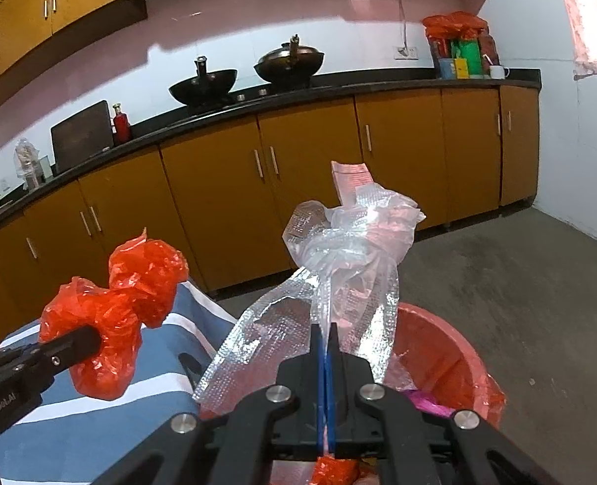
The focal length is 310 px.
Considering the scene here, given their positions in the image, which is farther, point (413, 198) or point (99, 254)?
point (413, 198)

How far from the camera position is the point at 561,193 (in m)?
1.190

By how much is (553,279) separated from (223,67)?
181.7 centimetres

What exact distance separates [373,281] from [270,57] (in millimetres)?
1289

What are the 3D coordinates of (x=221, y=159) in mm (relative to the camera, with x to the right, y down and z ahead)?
(-281, -300, 1046)

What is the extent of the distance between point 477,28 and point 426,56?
0.392 meters

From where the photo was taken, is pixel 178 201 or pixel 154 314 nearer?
pixel 154 314

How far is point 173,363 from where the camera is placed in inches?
12.44

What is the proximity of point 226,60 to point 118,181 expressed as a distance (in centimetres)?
85.2

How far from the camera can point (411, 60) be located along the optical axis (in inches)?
58.89

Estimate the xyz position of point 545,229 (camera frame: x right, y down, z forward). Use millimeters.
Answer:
(1276, -87, 1200)

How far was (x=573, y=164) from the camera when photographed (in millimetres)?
1048

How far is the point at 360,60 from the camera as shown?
146.4cm

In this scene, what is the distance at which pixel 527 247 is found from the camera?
1.111 metres

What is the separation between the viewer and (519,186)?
1328mm

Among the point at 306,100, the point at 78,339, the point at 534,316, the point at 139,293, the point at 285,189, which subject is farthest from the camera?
the point at 285,189

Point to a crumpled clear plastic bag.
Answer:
[344,272]

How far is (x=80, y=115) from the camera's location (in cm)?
124.8
